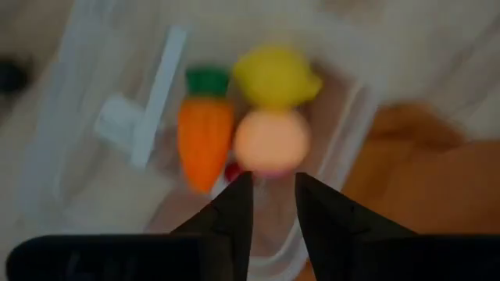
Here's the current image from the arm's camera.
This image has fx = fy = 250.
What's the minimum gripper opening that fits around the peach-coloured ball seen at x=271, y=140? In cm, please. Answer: 5.4 cm
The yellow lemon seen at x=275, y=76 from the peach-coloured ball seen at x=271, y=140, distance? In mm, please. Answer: 43 mm
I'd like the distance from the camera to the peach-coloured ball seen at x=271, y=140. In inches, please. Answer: 6.8 in
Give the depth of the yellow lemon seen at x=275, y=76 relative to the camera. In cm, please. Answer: 16.7 cm
